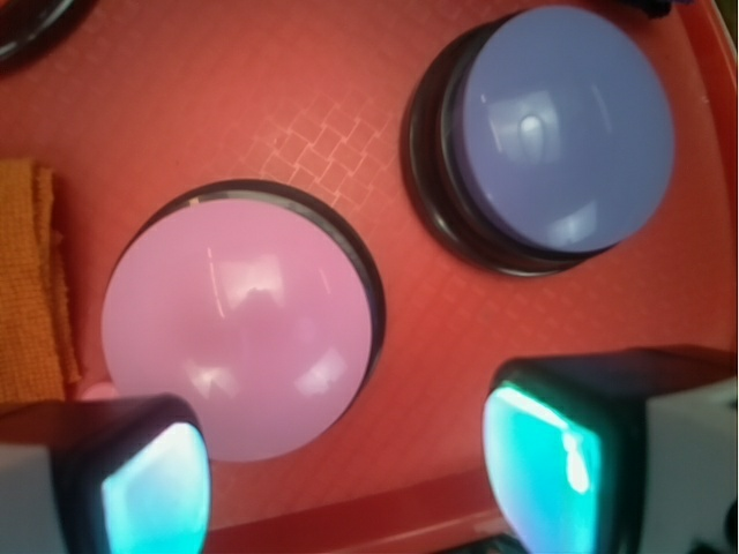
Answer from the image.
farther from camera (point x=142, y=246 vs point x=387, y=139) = point x=387, y=139
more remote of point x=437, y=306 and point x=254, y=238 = point x=437, y=306
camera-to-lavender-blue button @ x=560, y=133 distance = 103 millimeters
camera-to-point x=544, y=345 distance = 144 millimeters
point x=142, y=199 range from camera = 120 millimeters
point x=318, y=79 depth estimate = 124 millimeters
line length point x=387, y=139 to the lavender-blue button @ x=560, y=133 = 53 millimeters
